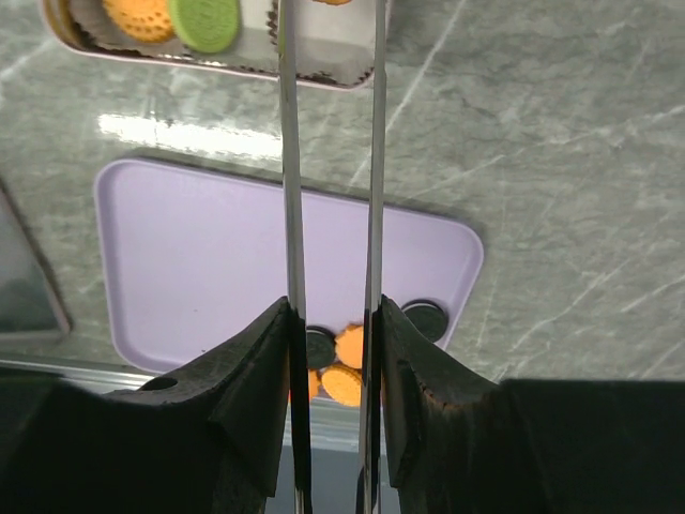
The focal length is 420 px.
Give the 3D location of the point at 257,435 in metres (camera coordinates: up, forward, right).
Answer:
(-0.039, 0.090, -0.020)

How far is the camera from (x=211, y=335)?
0.40 metres

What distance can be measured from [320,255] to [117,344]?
0.22 meters

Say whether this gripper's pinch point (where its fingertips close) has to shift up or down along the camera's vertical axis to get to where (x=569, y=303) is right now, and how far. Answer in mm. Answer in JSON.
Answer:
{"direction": "down", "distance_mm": 26}

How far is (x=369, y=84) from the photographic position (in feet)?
0.93

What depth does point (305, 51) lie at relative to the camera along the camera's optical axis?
269 mm

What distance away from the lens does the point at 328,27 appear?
0.862 ft

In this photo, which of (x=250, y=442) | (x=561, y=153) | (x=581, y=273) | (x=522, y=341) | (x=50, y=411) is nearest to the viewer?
(x=50, y=411)

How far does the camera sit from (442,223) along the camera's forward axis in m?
0.33

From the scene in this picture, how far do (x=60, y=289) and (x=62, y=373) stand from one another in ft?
0.38

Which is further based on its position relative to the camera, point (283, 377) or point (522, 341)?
point (522, 341)

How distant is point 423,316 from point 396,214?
0.320 ft

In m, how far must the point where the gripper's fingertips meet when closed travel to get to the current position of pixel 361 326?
0.24

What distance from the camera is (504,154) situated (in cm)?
30.9

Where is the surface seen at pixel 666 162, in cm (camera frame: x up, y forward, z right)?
(6.8, 30.8, 23.4)

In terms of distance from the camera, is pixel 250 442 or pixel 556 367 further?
pixel 556 367

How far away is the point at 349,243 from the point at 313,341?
0.10 metres

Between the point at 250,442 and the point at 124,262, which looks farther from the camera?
the point at 124,262

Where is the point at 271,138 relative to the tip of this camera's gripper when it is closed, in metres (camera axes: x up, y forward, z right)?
(0.103, 0.157, -0.052)

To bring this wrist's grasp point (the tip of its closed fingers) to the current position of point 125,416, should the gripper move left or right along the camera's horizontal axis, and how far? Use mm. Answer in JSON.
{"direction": "left", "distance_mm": 18}

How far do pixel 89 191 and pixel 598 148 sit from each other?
1.279 feet

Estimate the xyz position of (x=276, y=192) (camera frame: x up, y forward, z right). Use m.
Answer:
(0.048, 0.323, -0.057)

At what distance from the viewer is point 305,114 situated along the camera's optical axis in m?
0.30

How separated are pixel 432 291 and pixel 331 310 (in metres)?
0.09

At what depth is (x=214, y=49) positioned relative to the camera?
0.826 ft

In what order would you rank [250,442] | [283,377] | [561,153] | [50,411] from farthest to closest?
[561,153] > [283,377] > [250,442] > [50,411]

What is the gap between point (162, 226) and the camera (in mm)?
342
